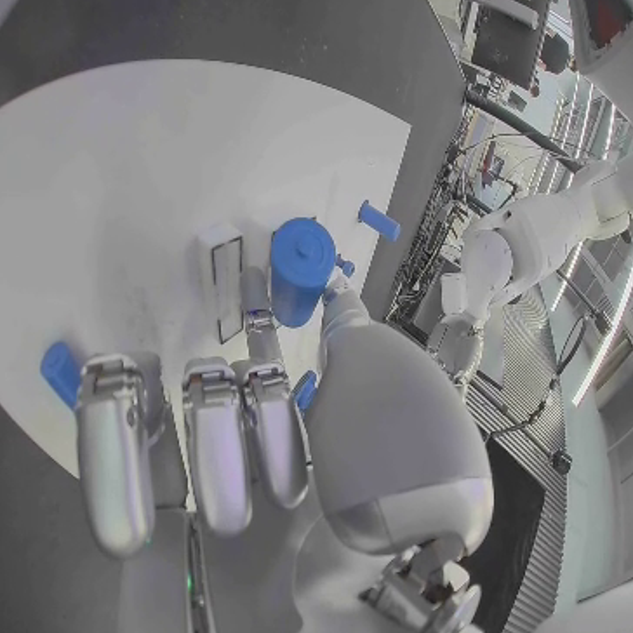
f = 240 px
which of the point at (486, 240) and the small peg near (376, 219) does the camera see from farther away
The point at (486, 240).

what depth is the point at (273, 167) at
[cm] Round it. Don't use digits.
Twelve centimetres.

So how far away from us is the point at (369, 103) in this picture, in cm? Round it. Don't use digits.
Seventeen centimetres.

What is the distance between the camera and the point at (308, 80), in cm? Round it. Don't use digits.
Eleven centimetres.

